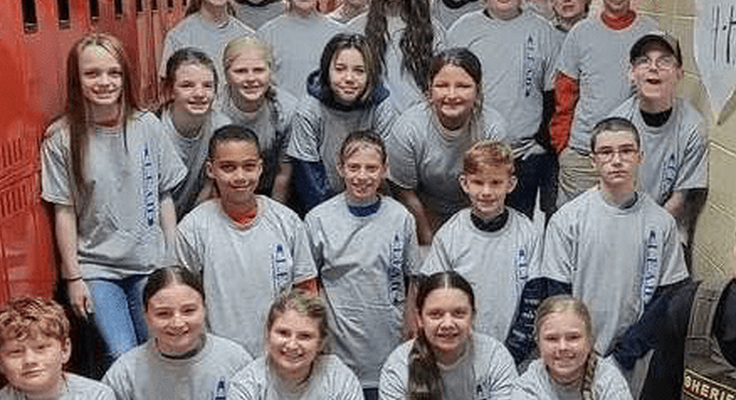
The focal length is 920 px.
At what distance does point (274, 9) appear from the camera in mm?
4402

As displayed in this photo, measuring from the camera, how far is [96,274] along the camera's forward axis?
110 inches

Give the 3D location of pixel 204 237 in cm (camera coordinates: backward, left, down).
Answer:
(-274, 48, 11)

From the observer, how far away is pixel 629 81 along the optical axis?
330 centimetres

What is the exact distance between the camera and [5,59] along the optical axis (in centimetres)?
251

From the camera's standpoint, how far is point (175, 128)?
312 cm

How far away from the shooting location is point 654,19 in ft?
12.0

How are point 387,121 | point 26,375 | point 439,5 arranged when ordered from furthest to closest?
point 439,5
point 387,121
point 26,375

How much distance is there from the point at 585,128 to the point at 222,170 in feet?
4.54

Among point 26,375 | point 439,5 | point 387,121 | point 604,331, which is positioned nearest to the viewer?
point 26,375

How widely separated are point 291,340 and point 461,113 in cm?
108

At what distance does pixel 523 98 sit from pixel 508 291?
1084 millimetres

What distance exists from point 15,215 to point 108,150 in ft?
1.12

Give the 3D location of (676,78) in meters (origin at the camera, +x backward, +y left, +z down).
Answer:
(-2.94, -1.00, -0.39)

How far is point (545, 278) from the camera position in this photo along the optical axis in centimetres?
269

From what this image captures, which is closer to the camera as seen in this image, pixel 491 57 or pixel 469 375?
pixel 469 375

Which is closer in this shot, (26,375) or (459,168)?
(26,375)

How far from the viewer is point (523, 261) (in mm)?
2710

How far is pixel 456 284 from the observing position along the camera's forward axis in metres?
2.39

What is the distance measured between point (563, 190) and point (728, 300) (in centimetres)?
166

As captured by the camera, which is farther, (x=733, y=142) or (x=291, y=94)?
(x=291, y=94)

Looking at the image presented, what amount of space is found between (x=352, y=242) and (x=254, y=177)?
368mm

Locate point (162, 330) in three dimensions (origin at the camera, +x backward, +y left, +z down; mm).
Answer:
(-2370, 522, 331)
